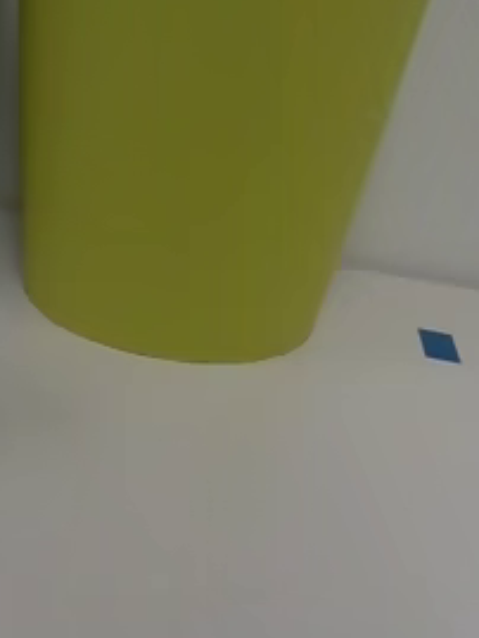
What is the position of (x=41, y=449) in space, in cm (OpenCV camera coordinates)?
(-7.5, 5.0, 34.7)

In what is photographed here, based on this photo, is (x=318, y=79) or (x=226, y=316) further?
(x=226, y=316)

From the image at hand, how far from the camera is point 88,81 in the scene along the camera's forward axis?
39.2 centimetres

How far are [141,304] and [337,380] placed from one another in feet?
0.335

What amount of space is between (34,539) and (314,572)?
9.5 cm

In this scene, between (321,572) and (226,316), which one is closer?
(321,572)

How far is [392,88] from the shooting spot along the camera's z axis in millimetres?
439

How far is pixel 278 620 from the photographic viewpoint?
28.5 centimetres

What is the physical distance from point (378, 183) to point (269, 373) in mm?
199

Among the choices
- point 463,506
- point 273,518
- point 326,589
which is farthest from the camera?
point 463,506

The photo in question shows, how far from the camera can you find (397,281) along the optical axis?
606 mm

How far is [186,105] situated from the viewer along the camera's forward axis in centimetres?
38.6

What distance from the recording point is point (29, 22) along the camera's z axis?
0.412 m

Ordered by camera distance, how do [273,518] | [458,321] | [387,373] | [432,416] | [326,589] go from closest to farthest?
1. [326,589]
2. [273,518]
3. [432,416]
4. [387,373]
5. [458,321]

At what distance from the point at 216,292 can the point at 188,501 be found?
122 mm

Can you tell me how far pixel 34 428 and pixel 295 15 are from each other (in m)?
0.188

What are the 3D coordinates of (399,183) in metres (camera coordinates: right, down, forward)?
(0.097, -0.081, 0.597)

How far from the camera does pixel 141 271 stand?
1.381 ft

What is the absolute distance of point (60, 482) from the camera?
329 mm

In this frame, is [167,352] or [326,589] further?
[167,352]

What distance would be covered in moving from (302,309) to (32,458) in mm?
174

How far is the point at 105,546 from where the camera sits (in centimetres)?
30.1

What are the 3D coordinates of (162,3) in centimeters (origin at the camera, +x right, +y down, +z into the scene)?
(-3.0, -11.9, 36.8)
